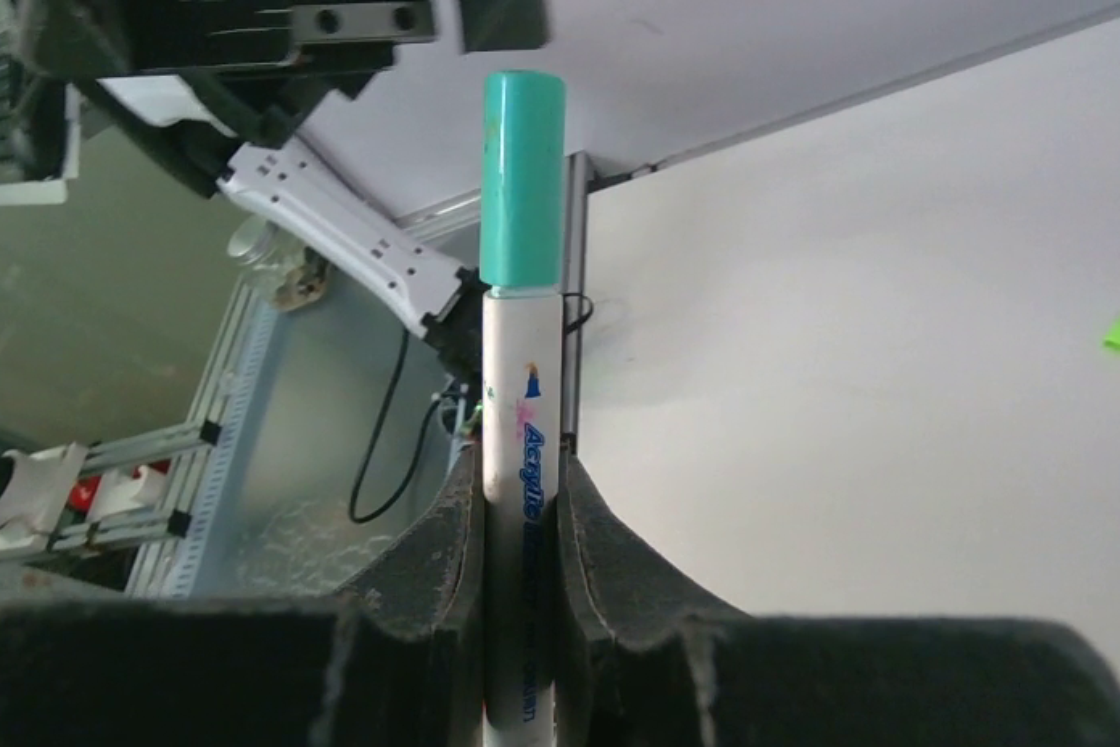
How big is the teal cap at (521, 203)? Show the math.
Physical span ≈ 3.0 cm
Edges: (520, 287), (525, 72)
Apparent span = √((525 − 520)² + (287 − 72)²) = 215 px
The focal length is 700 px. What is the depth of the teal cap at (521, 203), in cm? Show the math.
Depth = focal length × physical span / apparent span = 700 × 3.0 / 215 = 9.8 cm
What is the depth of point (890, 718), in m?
0.031
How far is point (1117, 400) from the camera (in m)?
0.433
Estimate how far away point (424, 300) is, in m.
0.551
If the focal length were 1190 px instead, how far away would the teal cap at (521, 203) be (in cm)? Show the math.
Depth = focal length × physical span / apparent span = 1190 × 3.0 / 215 = 16.6 cm
